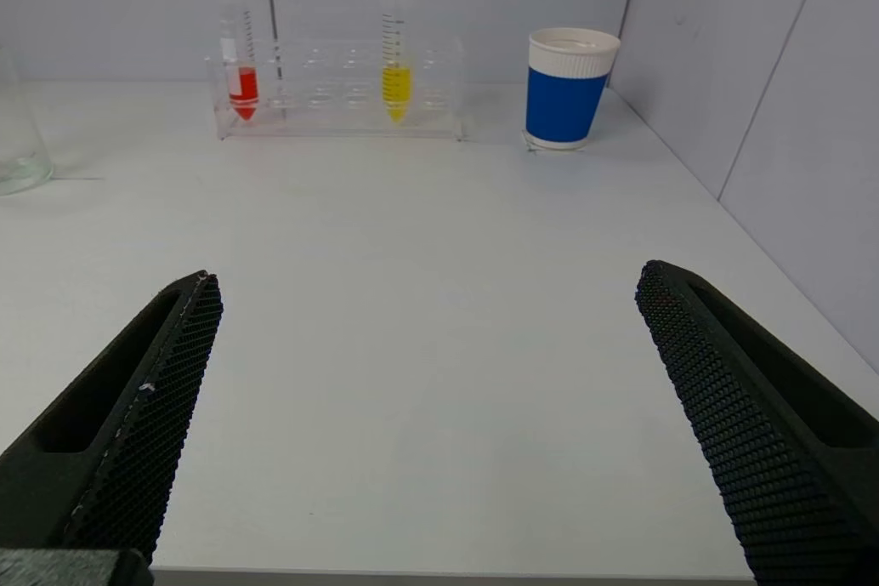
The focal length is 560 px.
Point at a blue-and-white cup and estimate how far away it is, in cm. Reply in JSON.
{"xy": [573, 51], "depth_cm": 45.5}
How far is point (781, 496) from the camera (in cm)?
7.7
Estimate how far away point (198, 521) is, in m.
0.23
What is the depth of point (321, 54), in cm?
65.4
